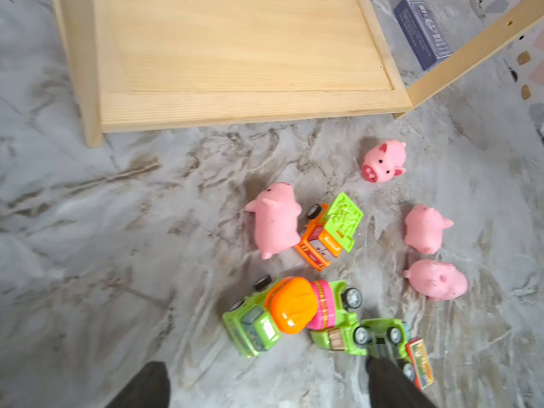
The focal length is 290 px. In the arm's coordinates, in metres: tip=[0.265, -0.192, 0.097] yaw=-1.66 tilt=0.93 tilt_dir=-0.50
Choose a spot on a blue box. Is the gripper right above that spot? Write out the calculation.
Blue box: pixel (413, 13)
Spot straight below the gripper: (198, 353)
Offset right in the picture ≈ 0.241 m
Offset up in the picture ≈ 0.364 m
Picture right, in the arm's axes = (cos(yaw), sin(yaw)) = (cos(-1.66), sin(-1.66)) = (-0.089, -0.996)
Picture up, in the arm's axes = (-sin(yaw), cos(yaw)) = (0.996, -0.089)
Move = offset right * picture right + offset up * picture up = 0.241 * (-0.089, -0.996) + 0.364 * (0.996, -0.089) = (0.341, -0.272) m
Target = tip + move = (0.265, -0.192) + (0.341, -0.272) = (0.606, -0.464) m
Length of the move = sqrt(0.341^2 + (-0.272)^2) = 0.436 m
Lined up (within 0.02 m)? 0.436 >= 0.02, so no
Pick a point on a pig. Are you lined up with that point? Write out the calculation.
Pig: pixel (277, 210)
Spot straight below the gripper: (198, 353)
Offset right in the picture ≈ 0.035 m
Offset up in the picture ≈ 0.077 m
Picture right, in the arm's axes = (cos(yaw), sin(yaw)) = (cos(-1.66), sin(-1.66)) = (-0.089, -0.996)
Picture up, in the arm's axes = (-sin(yaw), cos(yaw)) = (0.996, -0.089)
Move = offset right * picture right + offset up * picture up = 0.035 * (-0.089, -0.996) + 0.077 * (0.996, -0.089) = (0.074, -0.042) m
Target = tip + move = (0.265, -0.192) + (0.074, -0.042) = (0.339, -0.234) m
Length of the move = sqrt(0.074^2 + (-0.042)^2) = 0.085 m
Lined up (within 0.02 m)? 0.085 >= 0.02, so no
